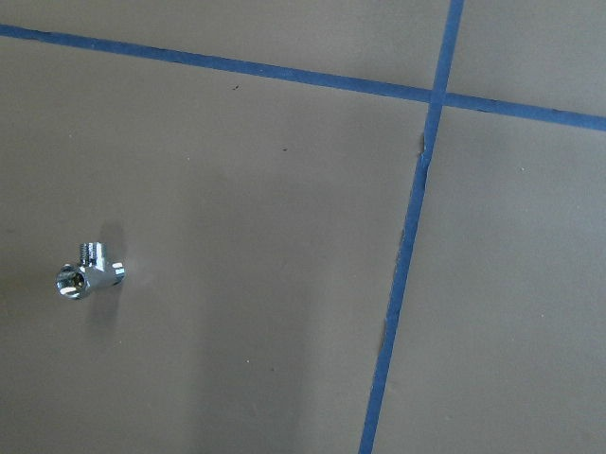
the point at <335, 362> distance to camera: 35.2 cm
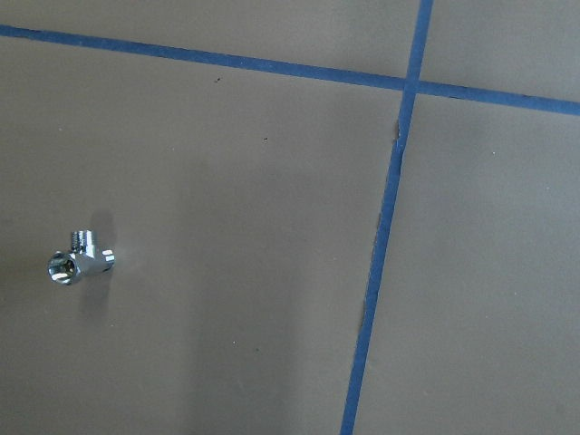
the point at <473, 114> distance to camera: 33.4 cm
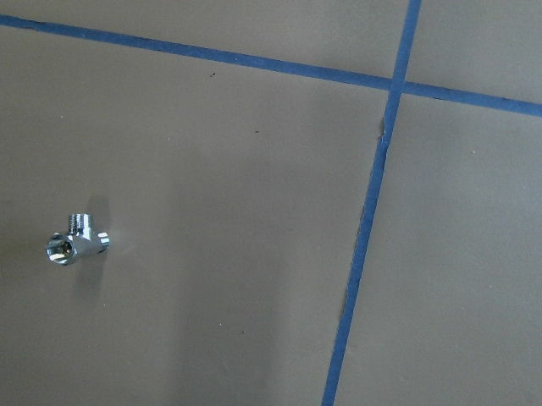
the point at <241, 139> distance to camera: 34.9 cm
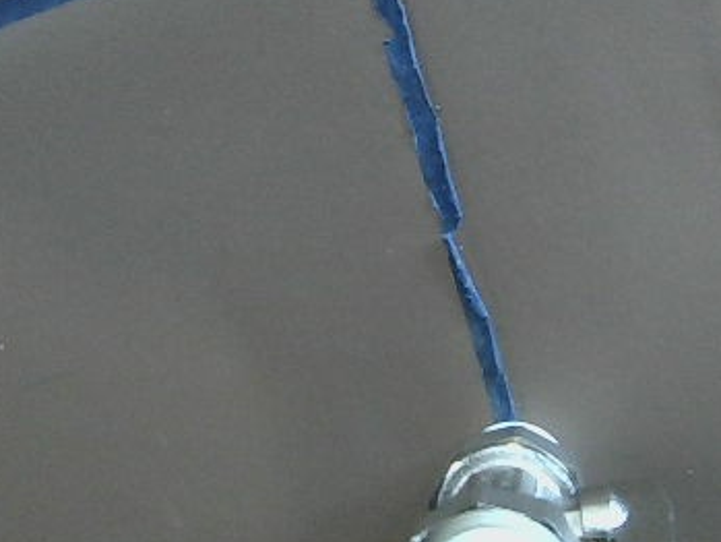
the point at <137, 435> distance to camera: 31.3 cm
